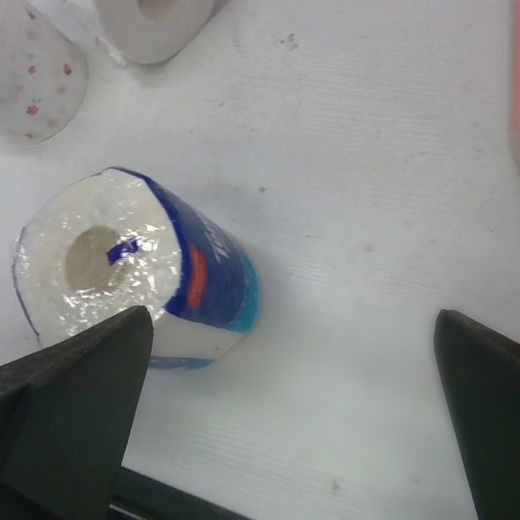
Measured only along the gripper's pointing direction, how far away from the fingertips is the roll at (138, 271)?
About 6.6cm.
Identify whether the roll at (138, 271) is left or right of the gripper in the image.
Left.
